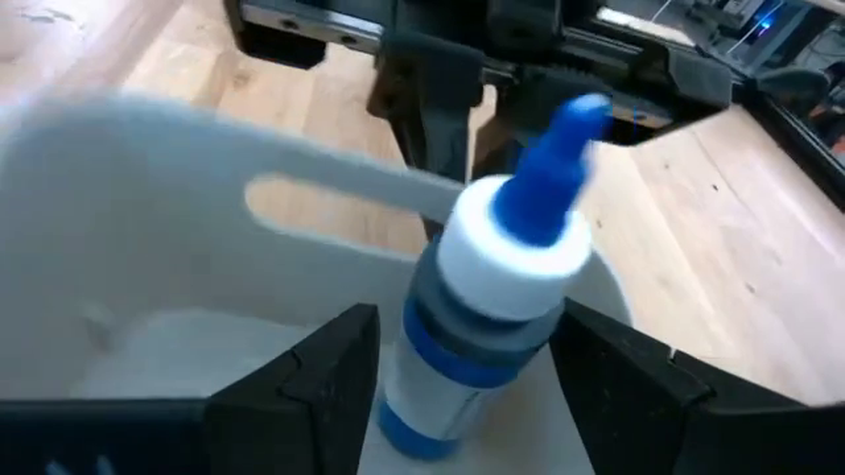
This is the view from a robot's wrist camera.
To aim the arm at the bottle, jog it 2mm to the right and 24mm up.
